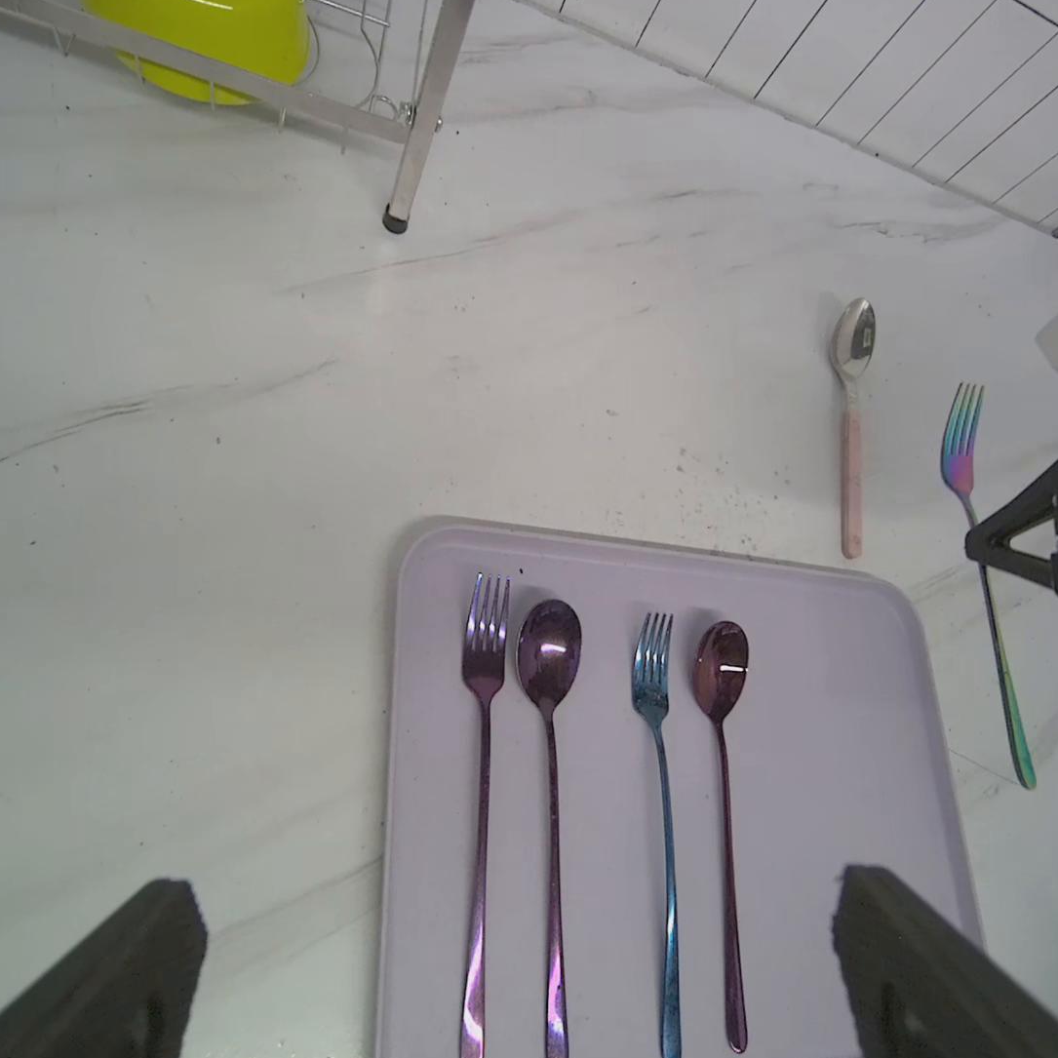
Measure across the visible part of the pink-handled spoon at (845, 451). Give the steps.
Real span ≈ 19.4 cm
Opposite edges: (840, 540), (854, 299)
Apparent span = √((854 - 840)² + (540 - 299)²) = 241 px
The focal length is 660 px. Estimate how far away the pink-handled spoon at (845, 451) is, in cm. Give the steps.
Depth = focal length × real span / apparent span = 660 × 19.4 / 241 = 53.1 cm
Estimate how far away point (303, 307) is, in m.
0.377
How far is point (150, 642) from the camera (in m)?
0.302
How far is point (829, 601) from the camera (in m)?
0.458
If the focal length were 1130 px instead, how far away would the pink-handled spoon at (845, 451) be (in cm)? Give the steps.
Depth = focal length × real span / apparent span = 1130 × 19.4 / 241 = 91.0 cm
